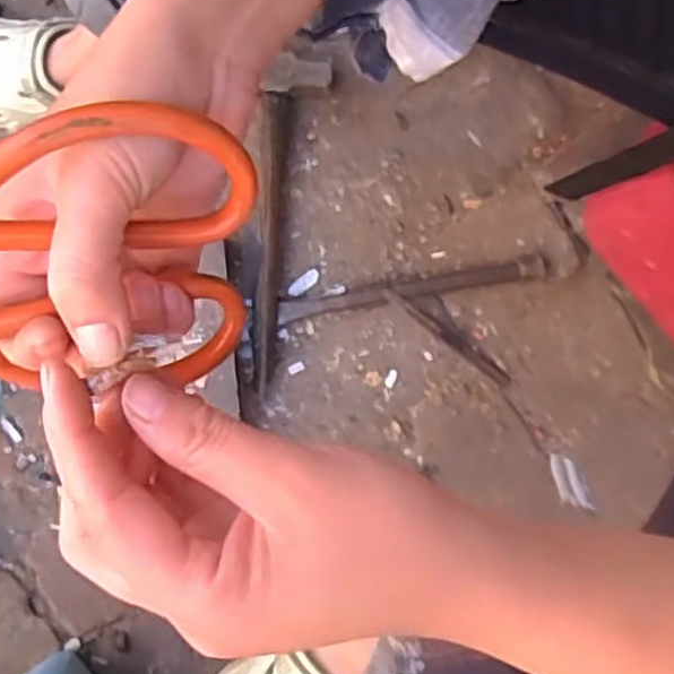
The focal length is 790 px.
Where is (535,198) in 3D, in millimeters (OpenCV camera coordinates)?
(201, -148, 813)

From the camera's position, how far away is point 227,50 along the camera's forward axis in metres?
0.250

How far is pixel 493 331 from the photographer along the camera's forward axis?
0.804 metres

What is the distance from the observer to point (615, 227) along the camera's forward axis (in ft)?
2.275

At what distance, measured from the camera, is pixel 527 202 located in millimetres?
814

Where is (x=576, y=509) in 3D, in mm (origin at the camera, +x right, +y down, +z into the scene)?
(226, 158, 798)

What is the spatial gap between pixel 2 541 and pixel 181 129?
636 millimetres

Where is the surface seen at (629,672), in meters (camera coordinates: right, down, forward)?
(0.086, 0.097, 0.254)

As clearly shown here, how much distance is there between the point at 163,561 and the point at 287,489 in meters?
0.039

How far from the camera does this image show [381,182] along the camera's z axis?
786 mm

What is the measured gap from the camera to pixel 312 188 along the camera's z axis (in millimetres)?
778

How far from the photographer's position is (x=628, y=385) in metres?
0.813

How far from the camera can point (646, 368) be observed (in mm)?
812

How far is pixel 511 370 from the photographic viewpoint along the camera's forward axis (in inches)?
31.68
